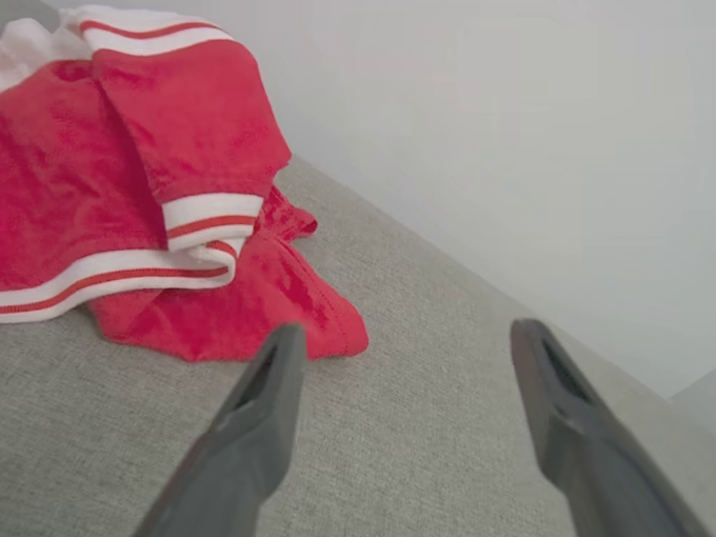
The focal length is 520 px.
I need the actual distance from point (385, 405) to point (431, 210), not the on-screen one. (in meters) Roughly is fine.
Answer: ~0.39m
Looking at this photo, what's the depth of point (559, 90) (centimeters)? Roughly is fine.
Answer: I'd estimate 53cm.
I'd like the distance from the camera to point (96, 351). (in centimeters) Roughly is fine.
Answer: Somewhere near 22cm.
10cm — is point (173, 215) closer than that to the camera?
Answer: No.
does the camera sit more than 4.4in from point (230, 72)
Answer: Yes.
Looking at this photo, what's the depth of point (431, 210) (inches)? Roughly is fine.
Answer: About 25in from the camera.
